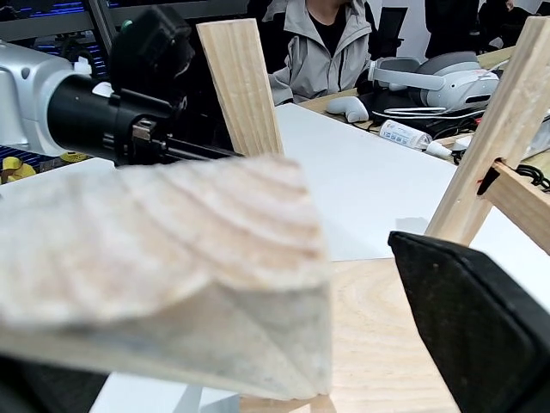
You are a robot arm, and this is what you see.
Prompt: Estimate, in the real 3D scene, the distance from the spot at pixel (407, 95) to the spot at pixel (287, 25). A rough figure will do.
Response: 20 inches

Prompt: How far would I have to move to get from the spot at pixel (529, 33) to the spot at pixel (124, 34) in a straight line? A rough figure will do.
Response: 9 inches

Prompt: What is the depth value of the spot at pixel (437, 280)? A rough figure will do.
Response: 3 inches

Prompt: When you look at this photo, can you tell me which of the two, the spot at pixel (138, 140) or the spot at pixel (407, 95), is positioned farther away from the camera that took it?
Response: the spot at pixel (407, 95)

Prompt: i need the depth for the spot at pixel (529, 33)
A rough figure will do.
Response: 6 inches

